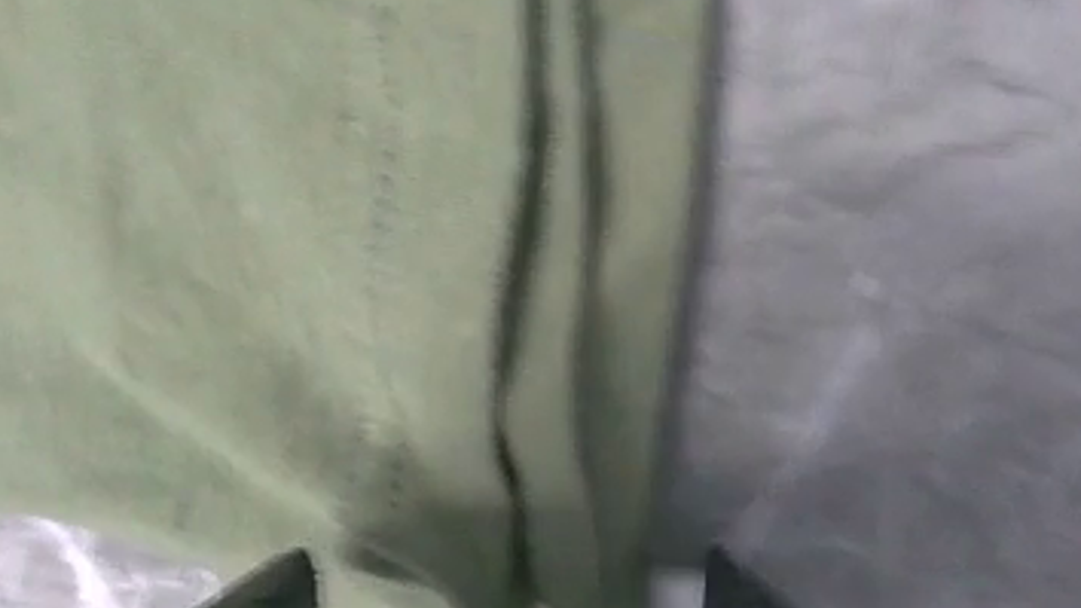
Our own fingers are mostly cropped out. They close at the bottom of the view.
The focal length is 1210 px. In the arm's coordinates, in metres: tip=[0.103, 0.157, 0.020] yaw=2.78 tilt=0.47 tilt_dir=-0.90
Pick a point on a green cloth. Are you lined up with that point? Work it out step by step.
Green cloth: at (138, 120)
Where the gripper would land: (516, 563)
Offset right in the image ≈ -0.049 m
Offset up in the image ≈ 0.050 m
Image right, in the arm's axes = (cos(yaw), sin(yaw)) = (cos(2.78), sin(2.78)) = (-0.935, 0.354)
Image up, in the arm's axes = (-sin(yaw), cos(yaw)) = (-0.354, -0.935)
Move = offset right × image right + offset up × image up = -0.049 × (-0.935, 0.354) + 0.050 × (-0.354, -0.935) = (0.028, -0.064) m
Goal = tip + move = (0.103, 0.157) + (0.028, -0.064) = (0.131, 0.093) m
Length of the move = √(0.028² + (-0.064)²) = 0.070 m
Lined up (within 0.02 m)? 0.070 ≥ 0.02, so no
